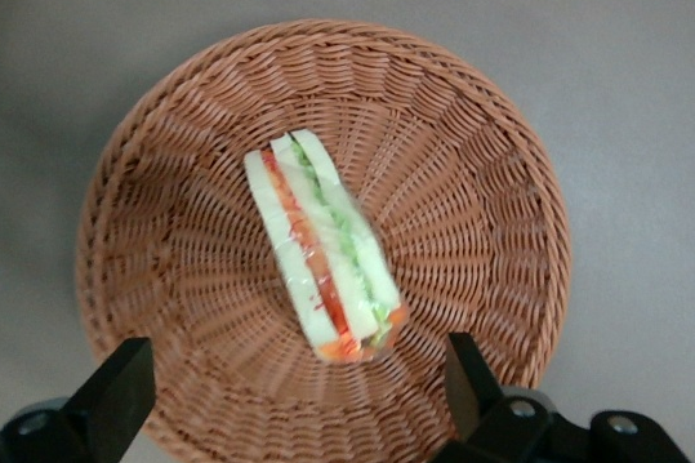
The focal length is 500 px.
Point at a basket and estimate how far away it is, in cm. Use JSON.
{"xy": [185, 244], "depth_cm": 32.9}
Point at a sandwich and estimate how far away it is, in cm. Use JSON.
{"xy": [324, 258], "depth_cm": 24.4}
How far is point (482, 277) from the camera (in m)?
0.34
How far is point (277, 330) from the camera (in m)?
0.33
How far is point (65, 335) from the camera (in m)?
0.34
